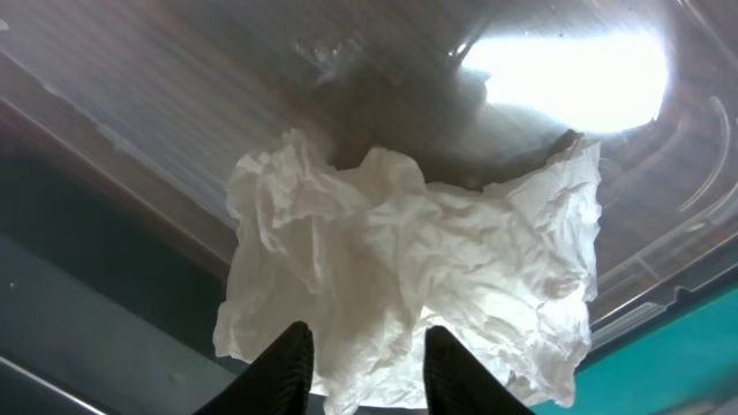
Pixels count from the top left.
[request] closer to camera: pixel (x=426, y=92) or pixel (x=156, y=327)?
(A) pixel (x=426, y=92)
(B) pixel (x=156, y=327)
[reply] A
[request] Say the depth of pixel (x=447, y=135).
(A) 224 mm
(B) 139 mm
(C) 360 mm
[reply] B
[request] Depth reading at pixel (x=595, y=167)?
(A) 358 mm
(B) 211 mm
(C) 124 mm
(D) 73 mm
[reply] C
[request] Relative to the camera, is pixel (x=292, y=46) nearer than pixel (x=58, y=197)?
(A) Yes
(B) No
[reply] A
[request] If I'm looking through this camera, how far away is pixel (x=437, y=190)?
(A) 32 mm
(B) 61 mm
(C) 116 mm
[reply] C
